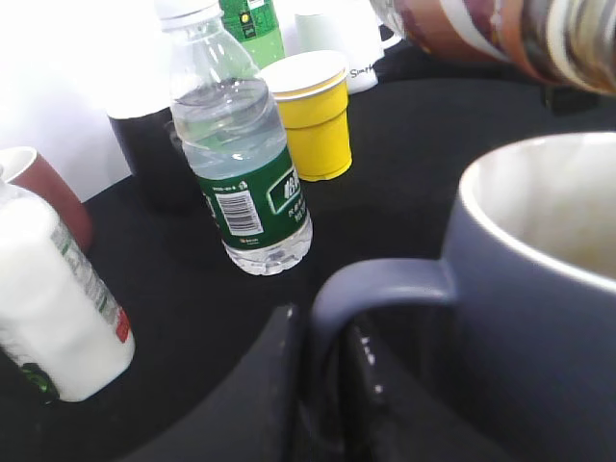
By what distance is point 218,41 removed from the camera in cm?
24.4

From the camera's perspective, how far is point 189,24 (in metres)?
0.234

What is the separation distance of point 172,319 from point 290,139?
0.156 m

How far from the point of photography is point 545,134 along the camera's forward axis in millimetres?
357

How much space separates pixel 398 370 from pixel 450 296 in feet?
0.059

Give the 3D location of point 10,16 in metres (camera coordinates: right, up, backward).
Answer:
(-0.232, 0.154, -0.371)

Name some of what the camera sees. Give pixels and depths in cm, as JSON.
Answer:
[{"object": "yellow cup", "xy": [313, 116], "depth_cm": 34.6}]

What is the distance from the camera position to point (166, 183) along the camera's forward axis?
0.371 metres

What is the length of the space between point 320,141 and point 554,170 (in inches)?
9.98

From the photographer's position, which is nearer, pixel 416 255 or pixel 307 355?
pixel 307 355

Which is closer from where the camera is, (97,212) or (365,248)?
(365,248)

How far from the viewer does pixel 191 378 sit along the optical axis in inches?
9.80

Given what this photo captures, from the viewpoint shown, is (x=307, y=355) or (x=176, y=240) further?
(x=176, y=240)

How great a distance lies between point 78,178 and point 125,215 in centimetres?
7.2

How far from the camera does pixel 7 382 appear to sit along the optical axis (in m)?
0.279

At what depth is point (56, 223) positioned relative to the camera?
0.228 meters

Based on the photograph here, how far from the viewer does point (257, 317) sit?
0.274 meters

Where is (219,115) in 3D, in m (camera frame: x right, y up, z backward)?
(-0.046, 0.052, -0.246)
